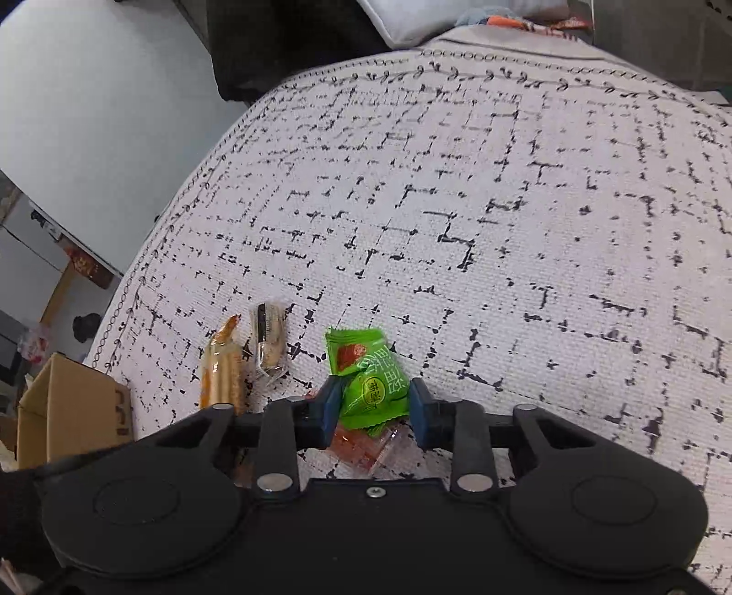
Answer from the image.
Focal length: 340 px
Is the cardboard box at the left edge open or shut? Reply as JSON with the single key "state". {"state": "open"}
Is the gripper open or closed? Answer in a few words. partly open
When you look at this picture and think about how far things are from the camera, which would you say is nearer, pixel (286,86) or the spot at (362,446)? the spot at (362,446)
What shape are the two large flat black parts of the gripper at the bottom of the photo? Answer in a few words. rounded, like discs
Checking: how far is the green candy pack at (371,385) from my camera right now? In centimetres, please. approximately 14 centimetres
